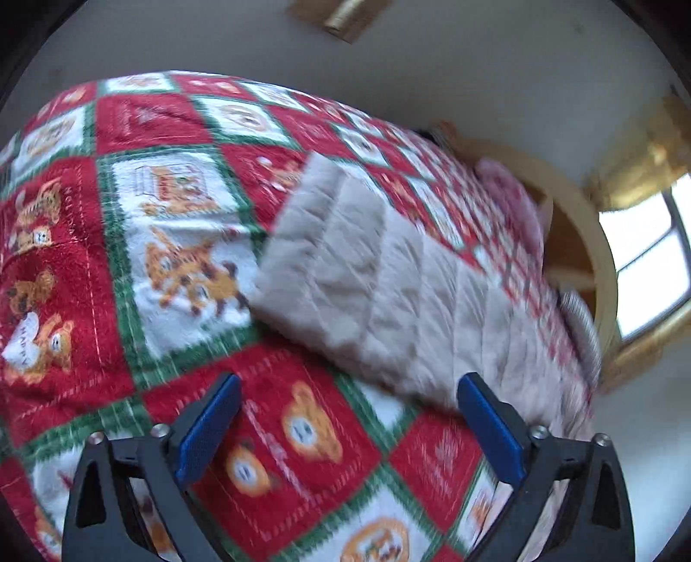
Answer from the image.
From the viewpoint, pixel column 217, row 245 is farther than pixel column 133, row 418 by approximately 2 inches.
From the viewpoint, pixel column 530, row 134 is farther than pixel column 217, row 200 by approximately 35 inches.
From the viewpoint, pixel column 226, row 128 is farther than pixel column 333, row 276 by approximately 1 inch.
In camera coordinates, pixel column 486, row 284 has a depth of 9 inches.
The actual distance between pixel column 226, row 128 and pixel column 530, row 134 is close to 65 inches.
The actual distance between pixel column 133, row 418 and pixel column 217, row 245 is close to 3 inches.
